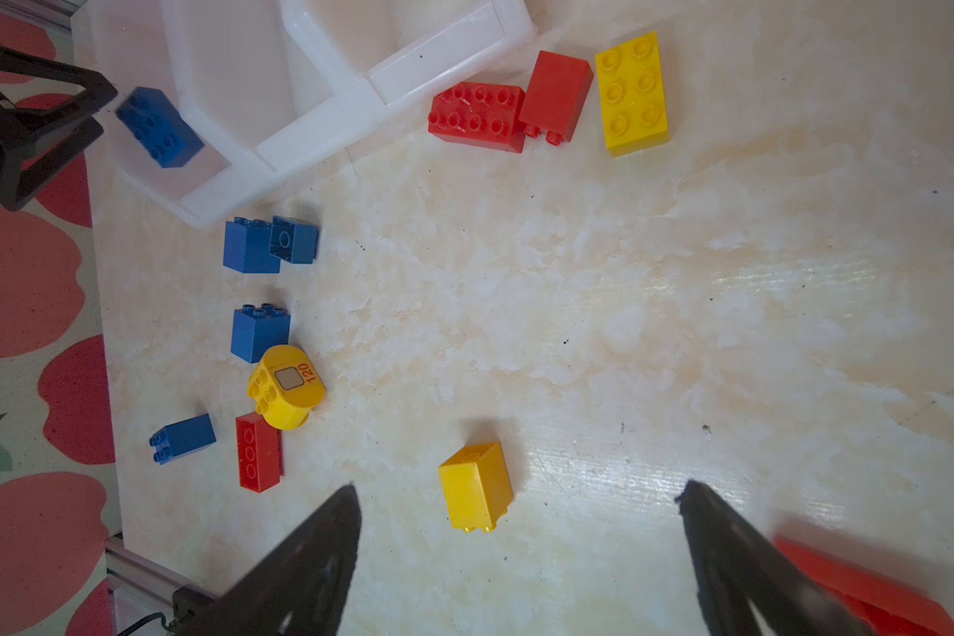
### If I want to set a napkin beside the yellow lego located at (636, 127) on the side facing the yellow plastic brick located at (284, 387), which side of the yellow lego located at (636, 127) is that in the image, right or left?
left

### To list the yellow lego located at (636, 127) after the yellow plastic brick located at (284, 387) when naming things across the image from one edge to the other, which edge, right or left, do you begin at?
left

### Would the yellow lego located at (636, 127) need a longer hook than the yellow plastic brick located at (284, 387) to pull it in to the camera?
no

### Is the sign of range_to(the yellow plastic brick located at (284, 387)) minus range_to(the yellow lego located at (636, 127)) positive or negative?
positive

